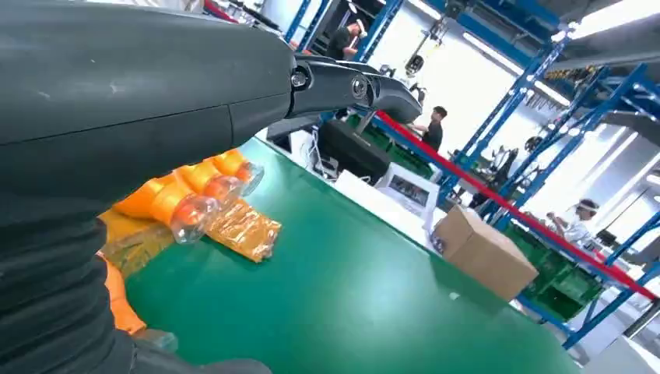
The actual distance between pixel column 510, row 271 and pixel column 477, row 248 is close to 10 centimeters.
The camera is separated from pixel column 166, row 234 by 40 centimeters.
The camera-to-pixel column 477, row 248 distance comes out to 86 centimeters.
